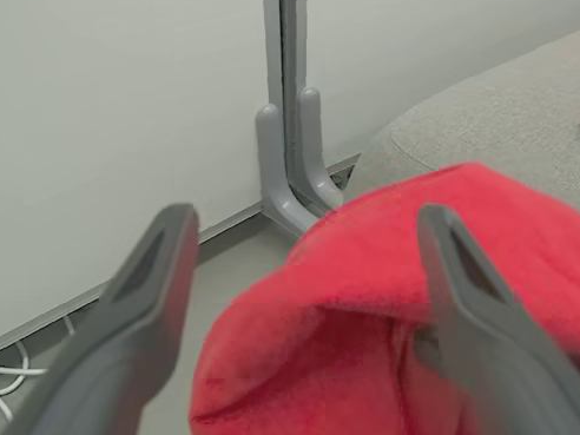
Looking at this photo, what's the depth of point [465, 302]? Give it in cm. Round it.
8 cm
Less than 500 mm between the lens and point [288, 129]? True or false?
false
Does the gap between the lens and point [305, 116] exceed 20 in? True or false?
true
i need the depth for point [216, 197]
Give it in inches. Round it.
33 in
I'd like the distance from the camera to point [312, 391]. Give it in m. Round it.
0.13 m
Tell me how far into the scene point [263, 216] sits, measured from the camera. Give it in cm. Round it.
99 cm
